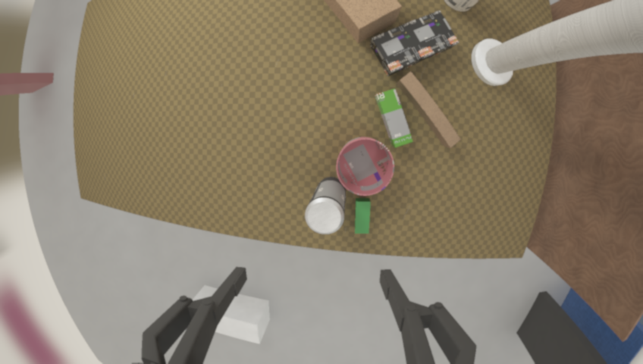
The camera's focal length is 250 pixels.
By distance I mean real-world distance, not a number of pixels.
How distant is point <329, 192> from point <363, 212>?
About 11.5 cm
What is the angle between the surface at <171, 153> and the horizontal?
About 0 deg
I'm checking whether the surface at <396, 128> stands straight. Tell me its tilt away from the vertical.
About 90 deg
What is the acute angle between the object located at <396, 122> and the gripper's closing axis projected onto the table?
About 70 deg
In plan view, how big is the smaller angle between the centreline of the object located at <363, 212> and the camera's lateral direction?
About 89 deg
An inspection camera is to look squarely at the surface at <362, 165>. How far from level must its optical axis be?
About 90 deg
